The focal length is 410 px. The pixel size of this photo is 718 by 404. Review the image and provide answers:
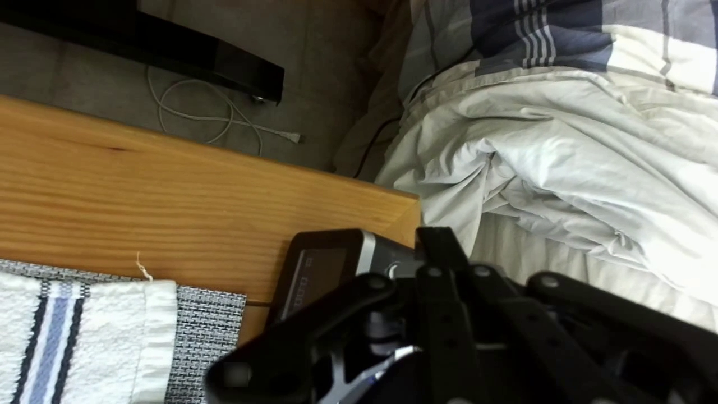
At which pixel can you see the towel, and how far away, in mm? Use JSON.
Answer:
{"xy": [100, 341], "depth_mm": 181}

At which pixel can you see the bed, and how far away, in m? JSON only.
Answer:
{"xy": [533, 134], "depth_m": 0.418}

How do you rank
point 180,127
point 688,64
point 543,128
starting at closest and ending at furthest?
point 543,128 < point 688,64 < point 180,127

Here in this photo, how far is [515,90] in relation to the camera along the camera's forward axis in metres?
0.458

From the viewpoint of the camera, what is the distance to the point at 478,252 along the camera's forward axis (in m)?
0.554

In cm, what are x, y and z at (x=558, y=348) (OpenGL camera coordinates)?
(4.1, -3.0, -8.6)

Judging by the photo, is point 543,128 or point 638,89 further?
point 638,89

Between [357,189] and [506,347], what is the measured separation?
0.585 ft

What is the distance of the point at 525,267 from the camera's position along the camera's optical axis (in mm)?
493

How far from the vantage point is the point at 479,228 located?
55.7 centimetres

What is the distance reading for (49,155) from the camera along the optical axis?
188 millimetres

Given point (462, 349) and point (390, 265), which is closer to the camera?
point (462, 349)

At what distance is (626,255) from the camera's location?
16.07 inches

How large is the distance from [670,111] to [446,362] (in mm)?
498

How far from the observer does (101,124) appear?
201 mm

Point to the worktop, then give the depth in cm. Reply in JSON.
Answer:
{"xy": [185, 197], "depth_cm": 21.3}

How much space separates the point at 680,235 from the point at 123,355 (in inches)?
17.90

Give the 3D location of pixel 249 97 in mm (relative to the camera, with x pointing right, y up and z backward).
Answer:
(-253, 241, -923)

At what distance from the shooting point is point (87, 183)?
193mm

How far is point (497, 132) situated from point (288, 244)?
0.287m
